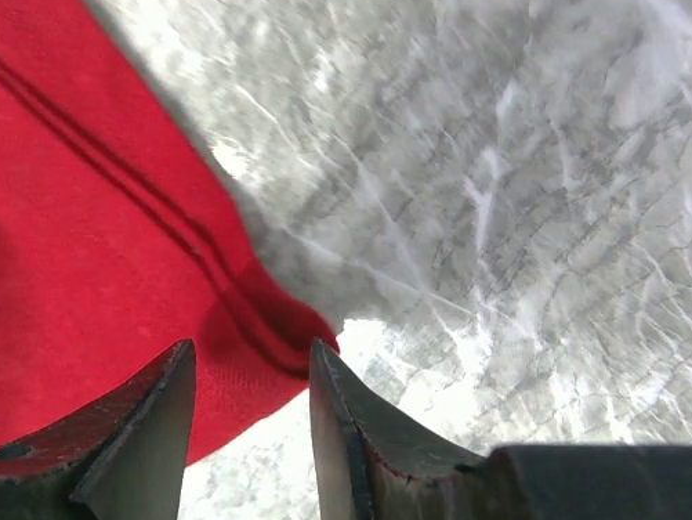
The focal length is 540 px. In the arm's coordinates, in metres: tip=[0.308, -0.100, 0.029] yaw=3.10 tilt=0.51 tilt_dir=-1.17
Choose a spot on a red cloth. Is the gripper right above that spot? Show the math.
Red cloth: at (26, 231)
Spot straight below the gripper: (266, 325)
Gap right in the picture ≈ -0.076 m
Gap up in the picture ≈ 0.025 m
Picture right, in the arm's axes = (cos(yaw), sin(yaw)) = (cos(3.10), sin(3.10)) = (-0.999, 0.042)
Picture up, in the arm's axes = (-sin(yaw), cos(yaw)) = (-0.042, -0.999)
Move = gap right · picture right + gap up · picture up = -0.076 · (-0.999, 0.042) + 0.025 · (-0.042, -0.999) = (0.075, -0.028) m
New position = tip + move = (0.308, -0.100) + (0.075, -0.028) = (0.383, -0.128) m
Length of the move = √(0.075² + (-0.028)²) = 0.080 m
Lined up (within 0.02 m)? 0.080 ≥ 0.02, so no
